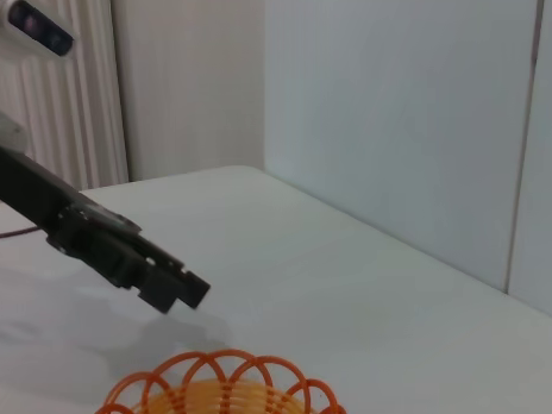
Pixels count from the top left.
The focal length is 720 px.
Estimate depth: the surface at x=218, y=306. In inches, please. It's 21.0 in away.
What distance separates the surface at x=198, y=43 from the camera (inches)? I'd estimate 51.8 in.
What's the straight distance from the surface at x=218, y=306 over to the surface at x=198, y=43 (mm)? Estimated: 873 mm.
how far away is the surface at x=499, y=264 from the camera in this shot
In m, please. I'd say 0.559 m.
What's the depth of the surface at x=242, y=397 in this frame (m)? I'd say 0.384 m.
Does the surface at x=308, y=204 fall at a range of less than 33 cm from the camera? no
